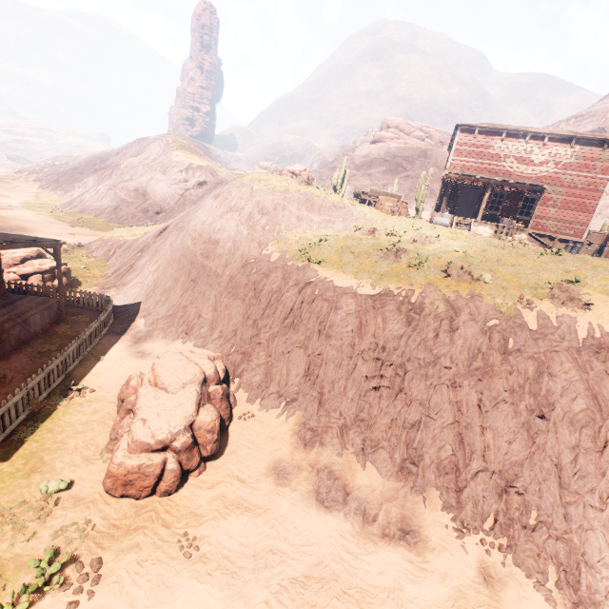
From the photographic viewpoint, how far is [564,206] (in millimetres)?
20984

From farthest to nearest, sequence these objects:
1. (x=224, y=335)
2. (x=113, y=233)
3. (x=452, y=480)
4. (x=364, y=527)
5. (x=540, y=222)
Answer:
(x=113, y=233) > (x=540, y=222) > (x=224, y=335) > (x=452, y=480) > (x=364, y=527)

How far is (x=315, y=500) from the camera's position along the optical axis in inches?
316

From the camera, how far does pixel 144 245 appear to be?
72.7ft

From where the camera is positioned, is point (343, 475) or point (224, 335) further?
point (224, 335)

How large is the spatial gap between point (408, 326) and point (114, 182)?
4913cm

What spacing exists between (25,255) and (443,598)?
74.3 ft

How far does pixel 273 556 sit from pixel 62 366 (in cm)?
945

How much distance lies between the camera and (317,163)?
66.9 metres

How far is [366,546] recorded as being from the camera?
7.20m

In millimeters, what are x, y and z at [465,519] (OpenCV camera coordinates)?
(4182, 5563, 7895)

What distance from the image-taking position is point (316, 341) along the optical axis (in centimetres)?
1145

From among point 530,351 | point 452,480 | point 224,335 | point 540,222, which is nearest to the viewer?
point 452,480

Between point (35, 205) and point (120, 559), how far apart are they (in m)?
55.2

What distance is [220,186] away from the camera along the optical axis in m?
21.7

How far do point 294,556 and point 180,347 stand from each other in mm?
7395

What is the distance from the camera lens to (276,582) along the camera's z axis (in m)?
6.20

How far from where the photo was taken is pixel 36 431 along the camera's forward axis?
8.48 m

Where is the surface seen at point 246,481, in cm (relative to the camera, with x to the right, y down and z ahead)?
(-156, 479, 827)

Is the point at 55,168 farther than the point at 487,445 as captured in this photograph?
Yes

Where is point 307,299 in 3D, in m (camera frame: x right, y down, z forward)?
(0.13, -0.21, 12.24)

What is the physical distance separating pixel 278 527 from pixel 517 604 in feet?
17.6

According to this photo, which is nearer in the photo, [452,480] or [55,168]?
[452,480]
